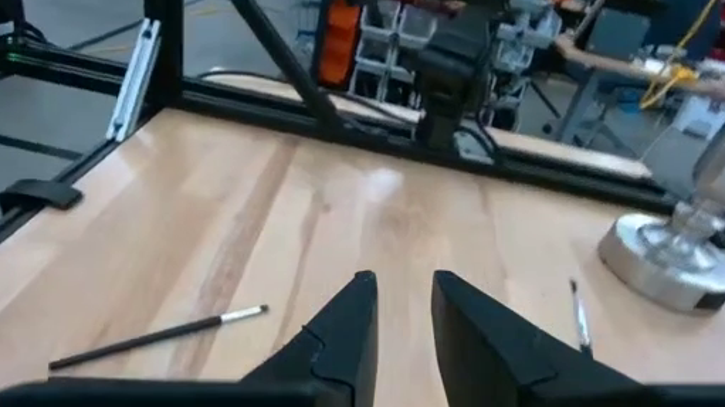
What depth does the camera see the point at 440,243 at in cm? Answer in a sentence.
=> From the viewpoint of this photo, the point at 440,243 is 46.6 centimetres away.
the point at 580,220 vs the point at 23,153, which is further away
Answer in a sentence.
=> Seen from the camera, of the point at 580,220 and the point at 23,153 the further one is the point at 23,153.
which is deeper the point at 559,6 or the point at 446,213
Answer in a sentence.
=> Of the pair the point at 559,6 and the point at 446,213, the one farther out is the point at 559,6.
